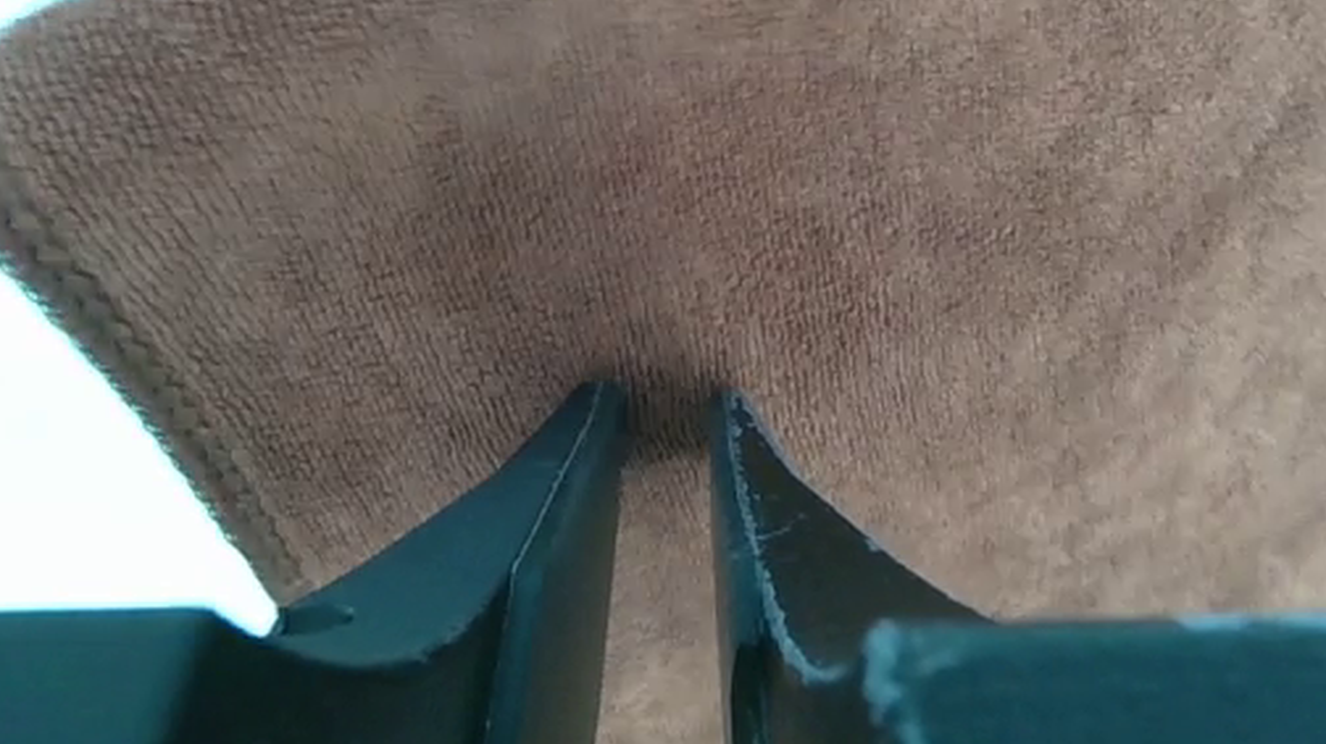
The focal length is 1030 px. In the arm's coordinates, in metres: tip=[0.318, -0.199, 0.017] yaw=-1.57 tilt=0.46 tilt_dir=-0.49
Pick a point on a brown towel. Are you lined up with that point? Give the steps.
Brown towel: pixel (1043, 109)
Where the gripper would land: (656, 396)
Gap right in the picture ≈ 0.057 m
Gap up in the picture ≈ 0.040 m
Picture right, in the arm's axes = (cos(yaw), sin(yaw)) = (cos(-1.57), sin(-1.57)) = (0.001, -1.000)
Picture up, in the arm's axes = (-sin(yaw), cos(yaw)) = (1.000, 0.001)
Move = gap right * picture right + gap up * picture up = 0.057 * (0.001, -1.000) + 0.040 * (1.000, 0.001) = (0.040, -0.057) m
New position = tip + move = (0.318, -0.199) + (0.040, -0.057) = (0.358, -0.256) m
Distance to move = sqrt(0.040^2 + (-0.057)^2) = 0.070 m
Lined up (within 0.02 m)? 0.070 >= 0.02, so no
